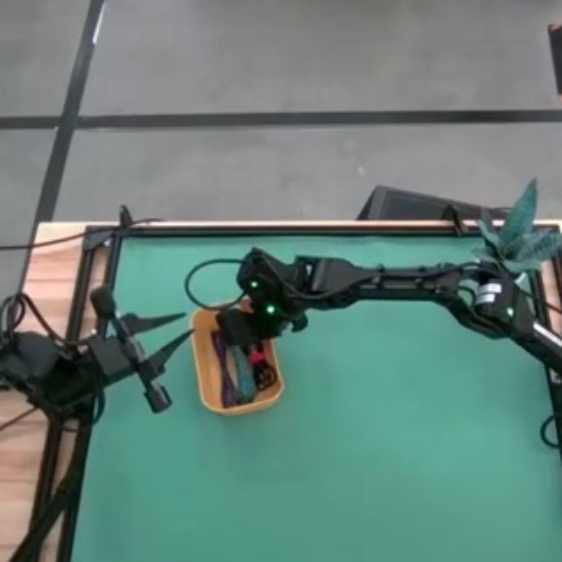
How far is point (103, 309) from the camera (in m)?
0.74
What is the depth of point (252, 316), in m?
0.94
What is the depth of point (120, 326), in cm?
76.6
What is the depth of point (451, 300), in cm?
76.8
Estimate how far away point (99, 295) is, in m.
0.74
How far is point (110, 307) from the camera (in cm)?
74.0
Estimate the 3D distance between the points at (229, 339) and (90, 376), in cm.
22.5
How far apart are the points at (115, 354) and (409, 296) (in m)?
0.40
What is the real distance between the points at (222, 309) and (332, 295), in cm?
18.5
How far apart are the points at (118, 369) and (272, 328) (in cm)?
30.6
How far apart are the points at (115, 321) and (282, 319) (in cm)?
26.4
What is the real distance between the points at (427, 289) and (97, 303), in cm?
44.3
